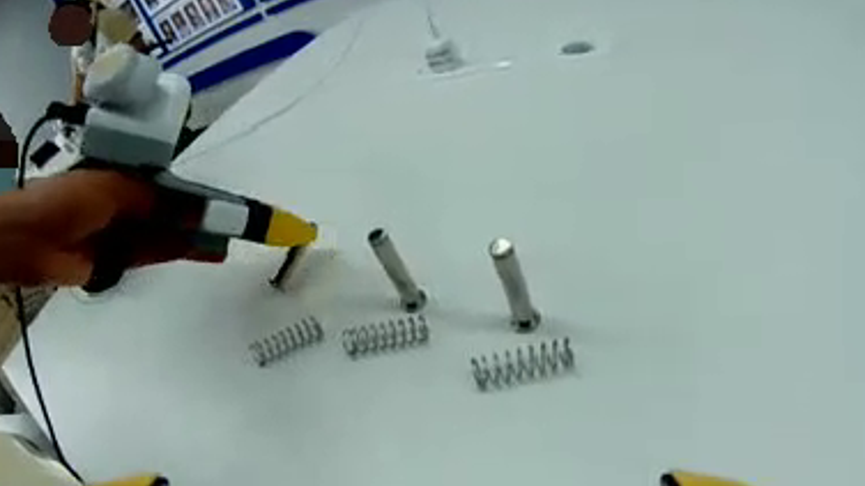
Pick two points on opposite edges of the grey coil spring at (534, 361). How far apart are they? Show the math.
Real span ≈ 5.2 cm
Endpoints: (472, 376), (571, 353)
Span in the image = sqrt((571 - 472)^2 + (376 - 353)^2) = 102 px
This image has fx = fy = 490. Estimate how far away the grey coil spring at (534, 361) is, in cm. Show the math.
Depth = focal length * real span / span in the image = 490 * 5.2 / 102 = 25.0 cm
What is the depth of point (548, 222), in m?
0.31
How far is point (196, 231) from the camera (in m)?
0.29
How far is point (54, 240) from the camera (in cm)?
21.7
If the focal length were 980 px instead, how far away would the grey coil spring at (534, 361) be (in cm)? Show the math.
Depth = focal length * real span / span in the image = 980 * 5.2 / 102 = 50.0 cm
